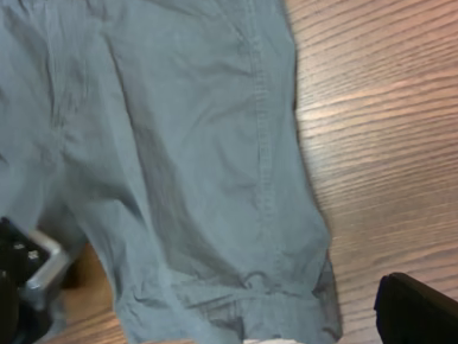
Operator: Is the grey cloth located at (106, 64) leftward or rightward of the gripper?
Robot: left
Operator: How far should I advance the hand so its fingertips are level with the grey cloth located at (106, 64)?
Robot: 0.403 m
